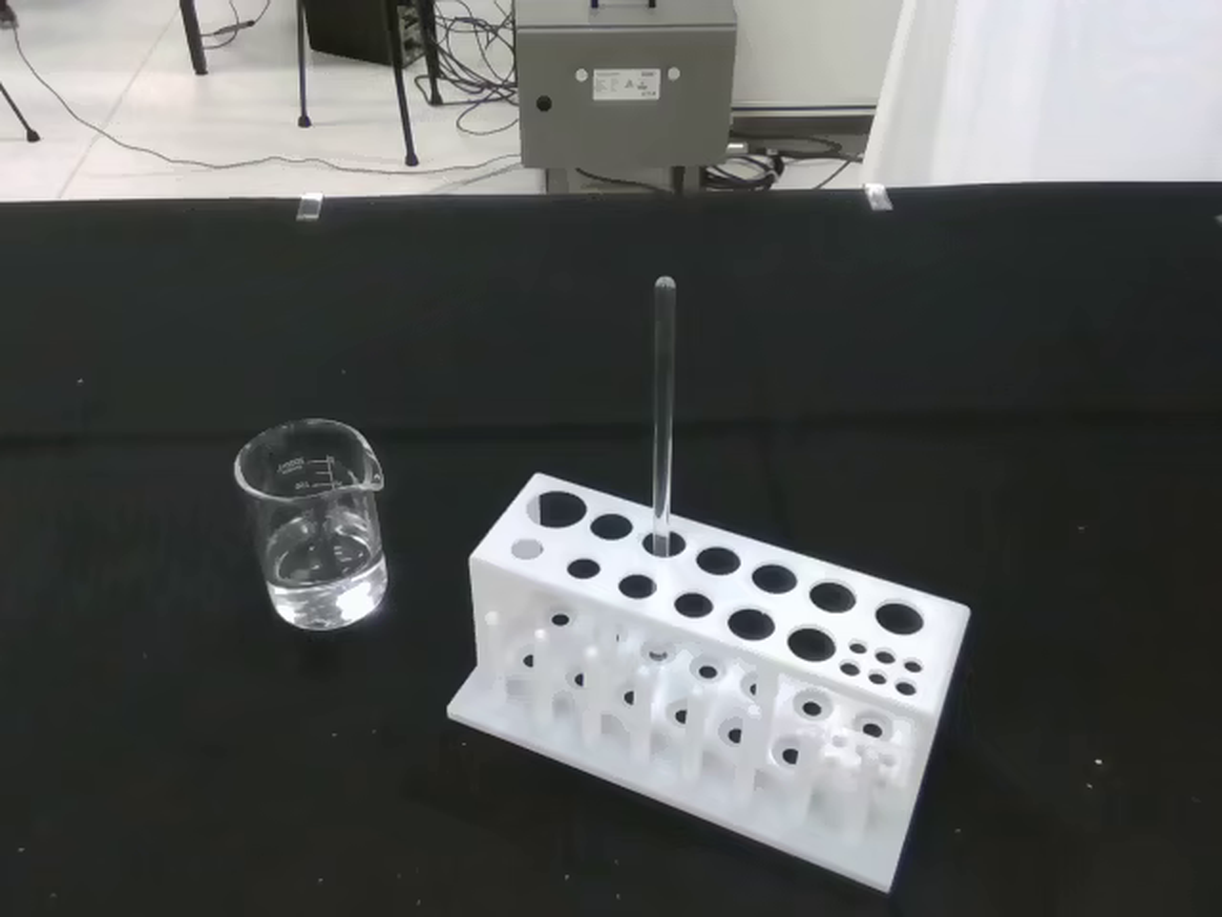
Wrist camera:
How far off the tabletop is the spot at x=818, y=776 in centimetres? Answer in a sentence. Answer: Measured up from the tabletop, the spot at x=818, y=776 is at 3.2 cm.
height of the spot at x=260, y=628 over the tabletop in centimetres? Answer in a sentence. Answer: Relative to the tabletop, the height of the spot at x=260, y=628 is 0.0 cm.
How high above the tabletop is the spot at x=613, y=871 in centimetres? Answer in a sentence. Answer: Measured up from the tabletop, the spot at x=613, y=871 is at 0.0 cm.
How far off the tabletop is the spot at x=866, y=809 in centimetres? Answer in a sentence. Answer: Measured up from the tabletop, the spot at x=866, y=809 is at 2.5 cm.
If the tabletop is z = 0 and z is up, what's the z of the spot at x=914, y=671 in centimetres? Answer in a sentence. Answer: Measured up from the tabletop, the spot at x=914, y=671 is at 8.5 cm.
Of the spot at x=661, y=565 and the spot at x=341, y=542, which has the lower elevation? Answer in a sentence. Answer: The one that's lower is the spot at x=341, y=542.
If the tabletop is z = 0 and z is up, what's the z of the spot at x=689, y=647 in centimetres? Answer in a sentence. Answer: Measured up from the tabletop, the spot at x=689, y=647 is at 7.7 cm.
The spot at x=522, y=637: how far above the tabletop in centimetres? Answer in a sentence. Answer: Relative to the tabletop, the height of the spot at x=522, y=637 is 3.5 cm.
